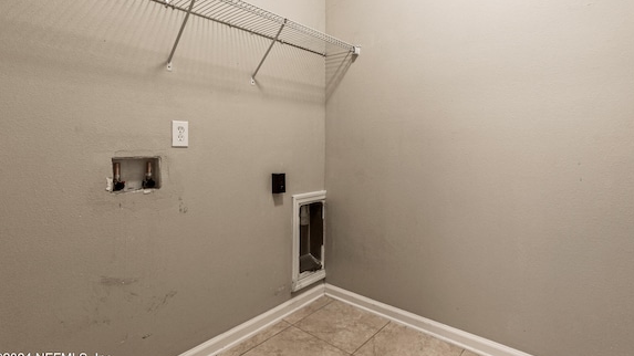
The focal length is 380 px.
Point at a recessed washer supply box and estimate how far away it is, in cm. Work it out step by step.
Pixel: (135, 174)
Edge pixels: (112, 176), (159, 170)
Size in the image = sqrt((159 - 112)^2 + (176 - 170)^2) = 47 px
True size: about 19.1 cm
Distance = focal length * true size / size in the image = 380 * 19.1 / 47 = 154.4 cm
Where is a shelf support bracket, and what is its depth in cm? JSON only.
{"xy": [183, 28], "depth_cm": 149.1}
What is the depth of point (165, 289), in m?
1.571
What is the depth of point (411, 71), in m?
1.949
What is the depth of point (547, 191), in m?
1.579
